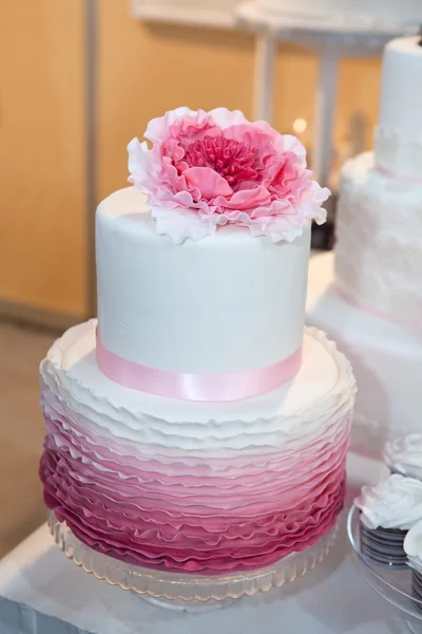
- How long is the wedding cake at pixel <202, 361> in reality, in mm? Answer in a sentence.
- In real life, the wedding cake at pixel <202, 361> is about 356 millimeters long.
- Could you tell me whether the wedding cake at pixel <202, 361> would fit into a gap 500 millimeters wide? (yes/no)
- yes
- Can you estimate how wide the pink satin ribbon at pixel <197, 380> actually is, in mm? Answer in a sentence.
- Side to side, the width of the pink satin ribbon at pixel <197, 380> is about 20 millimeters.
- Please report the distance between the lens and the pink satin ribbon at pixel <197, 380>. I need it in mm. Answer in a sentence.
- The depth of the pink satin ribbon at pixel <197, 380> is 1042 millimeters.
